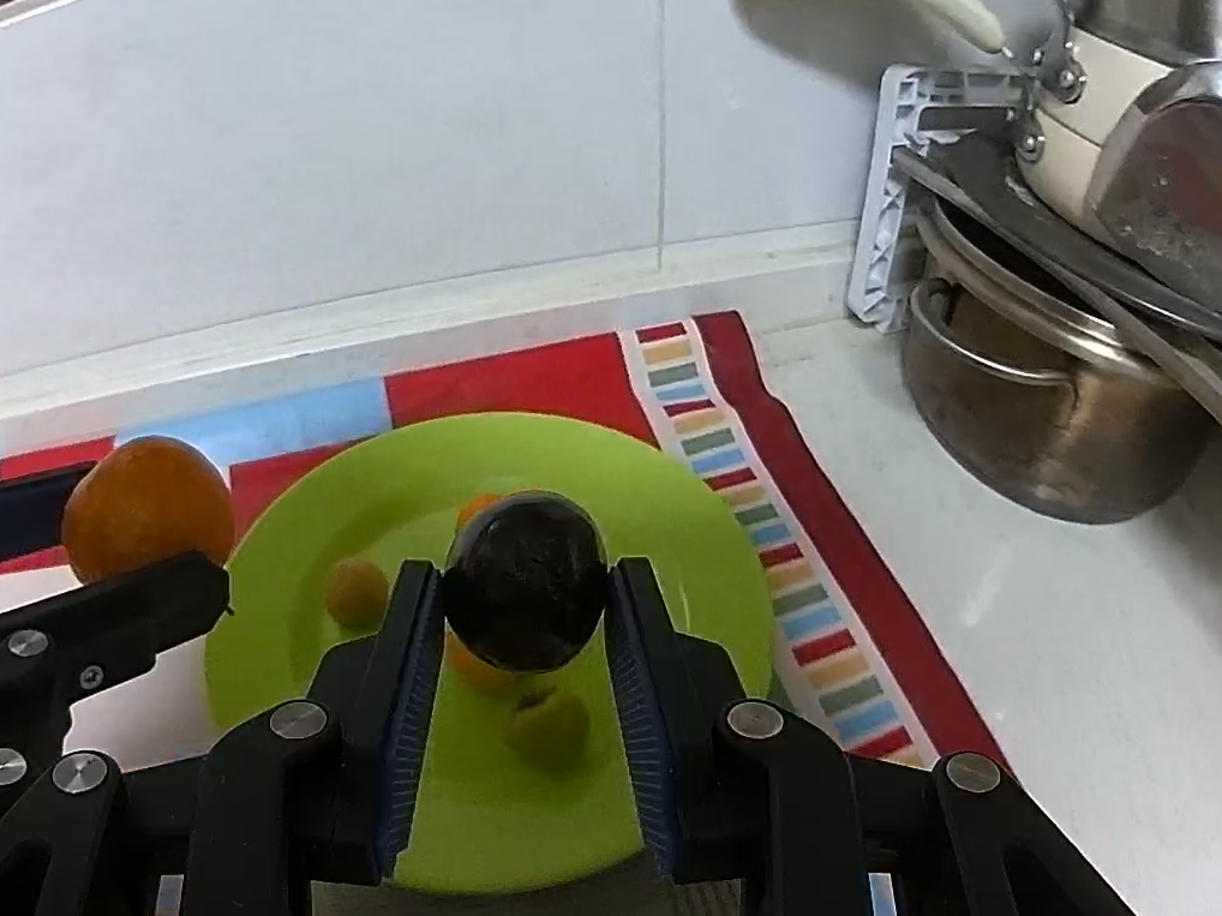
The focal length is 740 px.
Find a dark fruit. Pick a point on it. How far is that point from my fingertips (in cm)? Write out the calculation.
Where the fingertips would meet: pixel (530, 585), depth ≈ 12.9 cm
Dark fruit: pixel (522, 587), depth ≈ 10.7 cm
Ahead = object depth − fingertip depth = 10.7 − 12.9 = -2.2 cm
Right of the fingertips ≈ -0.1 cm
Down from the fingertips ≈ -0.6 cm
Distance = √(ahead² + right² + down²) = √((-2.2)² + (-0.1)² + (-0.6)²) = 2.3 cm
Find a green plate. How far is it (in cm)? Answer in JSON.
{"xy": [496, 826], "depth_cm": 20.5}
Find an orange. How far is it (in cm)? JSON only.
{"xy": [155, 501], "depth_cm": 13.9}
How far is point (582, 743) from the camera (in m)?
0.22
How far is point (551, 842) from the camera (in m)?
0.20
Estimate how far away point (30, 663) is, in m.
0.09
